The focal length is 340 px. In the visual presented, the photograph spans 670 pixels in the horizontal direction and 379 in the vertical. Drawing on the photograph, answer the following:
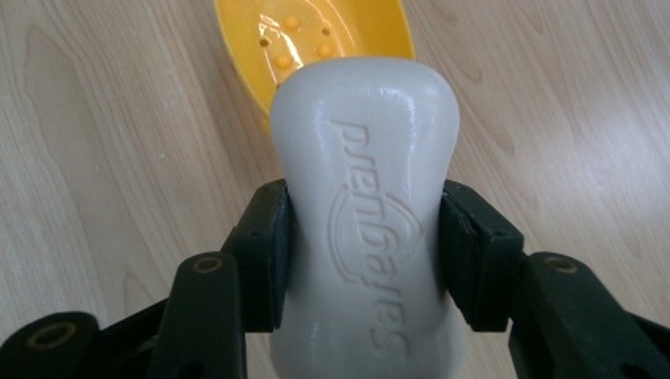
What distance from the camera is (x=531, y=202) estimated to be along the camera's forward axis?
21.1 centimetres

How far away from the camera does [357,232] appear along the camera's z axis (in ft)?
0.223

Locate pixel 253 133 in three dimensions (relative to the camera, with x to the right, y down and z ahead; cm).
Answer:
(-4.2, -2.9, 18.1)

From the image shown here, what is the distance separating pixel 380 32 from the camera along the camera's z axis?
6.06 inches

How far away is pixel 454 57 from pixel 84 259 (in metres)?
0.230

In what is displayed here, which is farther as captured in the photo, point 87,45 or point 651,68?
point 651,68

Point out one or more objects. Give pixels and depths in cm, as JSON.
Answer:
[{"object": "smooth white soap bar", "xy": [367, 207], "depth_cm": 6.8}]

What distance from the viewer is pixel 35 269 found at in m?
0.152

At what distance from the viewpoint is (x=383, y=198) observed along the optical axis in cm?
6.8

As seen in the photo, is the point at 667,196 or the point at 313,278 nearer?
the point at 313,278

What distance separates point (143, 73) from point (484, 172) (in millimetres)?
197

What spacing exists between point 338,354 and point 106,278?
0.139 m

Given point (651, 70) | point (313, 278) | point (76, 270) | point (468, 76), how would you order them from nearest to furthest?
1. point (313, 278)
2. point (76, 270)
3. point (468, 76)
4. point (651, 70)

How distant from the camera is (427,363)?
0.220 feet

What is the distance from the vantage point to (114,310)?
156mm

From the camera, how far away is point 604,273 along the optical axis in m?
0.215

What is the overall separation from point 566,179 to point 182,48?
24.2 cm

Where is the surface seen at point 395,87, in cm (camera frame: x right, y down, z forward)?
(1.2, -2.1, 6.9)
